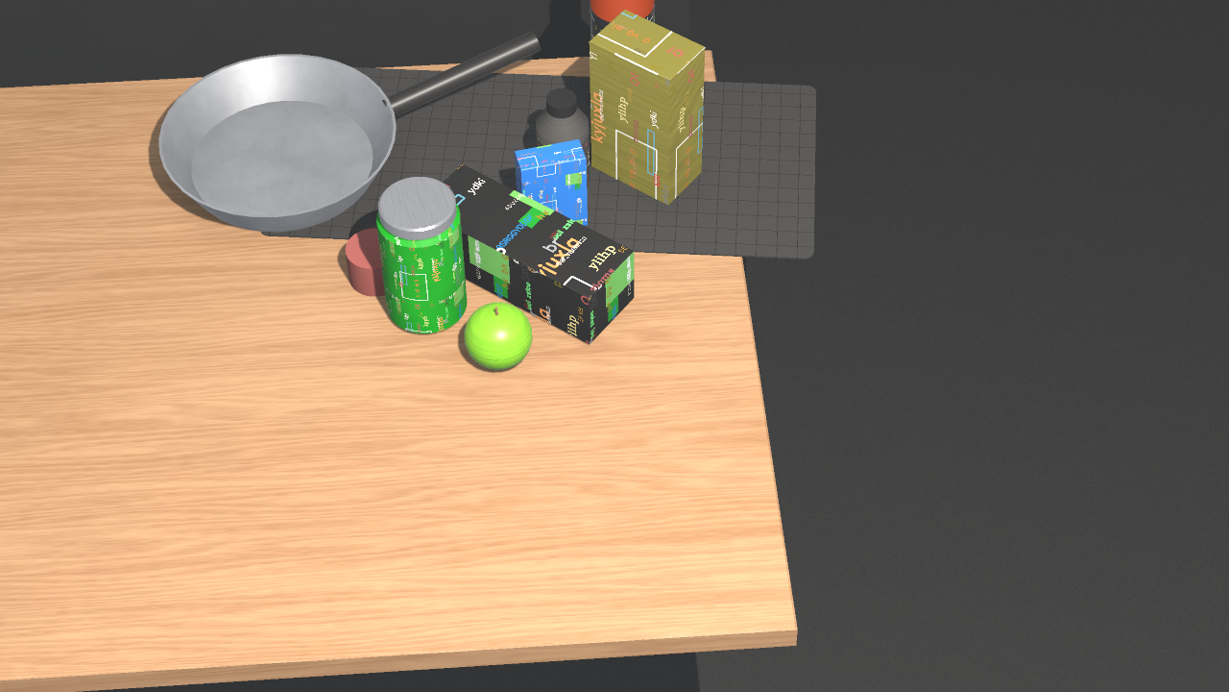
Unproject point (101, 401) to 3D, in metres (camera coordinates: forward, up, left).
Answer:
(2.225, -0.052, 0.483)

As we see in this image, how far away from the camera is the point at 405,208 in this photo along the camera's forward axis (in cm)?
218.8

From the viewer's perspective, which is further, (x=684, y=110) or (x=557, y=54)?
(x=557, y=54)

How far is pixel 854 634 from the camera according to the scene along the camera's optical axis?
118.88 inches

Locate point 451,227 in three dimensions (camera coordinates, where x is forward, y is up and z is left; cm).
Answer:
(219.5, 11.0, 15.1)

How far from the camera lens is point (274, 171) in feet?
7.94

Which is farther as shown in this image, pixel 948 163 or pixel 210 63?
pixel 948 163

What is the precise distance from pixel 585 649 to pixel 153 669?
0.37 m

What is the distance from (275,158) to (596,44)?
1.222 ft

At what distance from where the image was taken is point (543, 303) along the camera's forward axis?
7.435ft

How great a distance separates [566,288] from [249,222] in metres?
0.34

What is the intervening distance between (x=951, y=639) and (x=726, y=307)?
2.901 ft

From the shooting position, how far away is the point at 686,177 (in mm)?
2393

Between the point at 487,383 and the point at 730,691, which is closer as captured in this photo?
the point at 487,383

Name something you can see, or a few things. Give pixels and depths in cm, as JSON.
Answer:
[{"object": "box", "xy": [555, 178], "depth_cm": 231.0}]

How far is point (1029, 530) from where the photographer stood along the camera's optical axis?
3128mm

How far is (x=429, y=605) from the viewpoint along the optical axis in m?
2.07

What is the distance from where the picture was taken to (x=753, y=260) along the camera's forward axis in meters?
3.46
